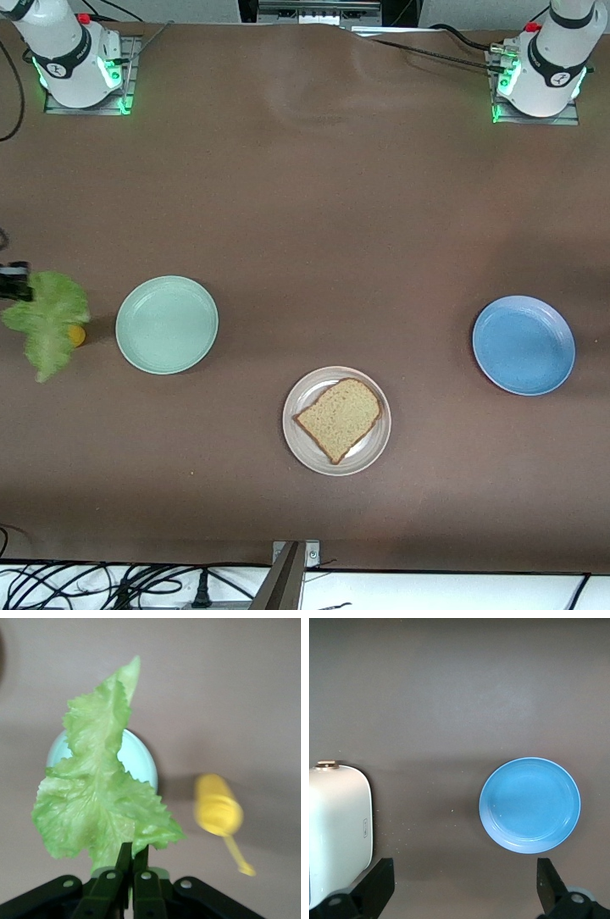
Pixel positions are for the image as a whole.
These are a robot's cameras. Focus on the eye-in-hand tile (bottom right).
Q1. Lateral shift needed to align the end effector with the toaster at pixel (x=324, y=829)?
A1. Roughly 22.1 cm left for the toaster at pixel (x=324, y=829).

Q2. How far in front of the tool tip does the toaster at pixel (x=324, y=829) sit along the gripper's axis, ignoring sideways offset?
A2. 18.7 cm forward.

